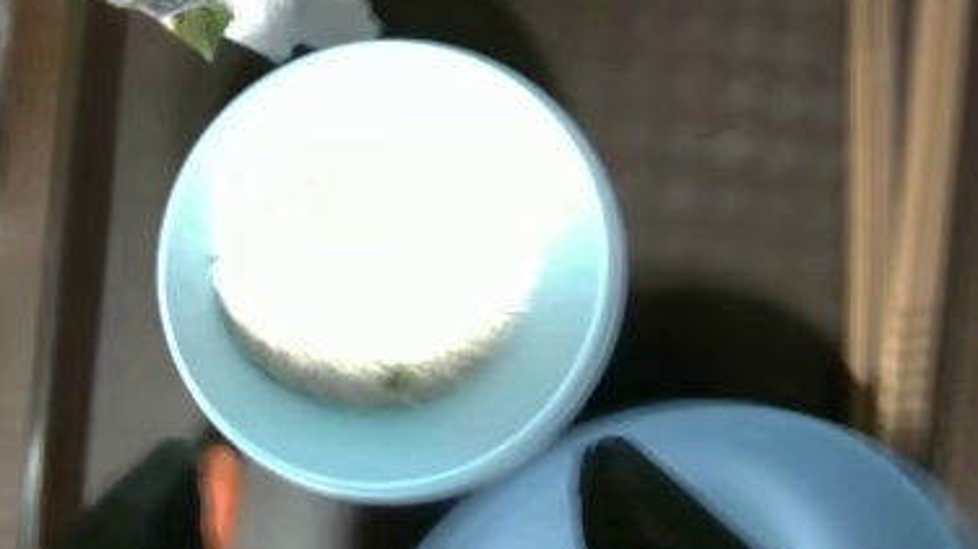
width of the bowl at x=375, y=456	0.12 m.
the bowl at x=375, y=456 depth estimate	0.23 m.
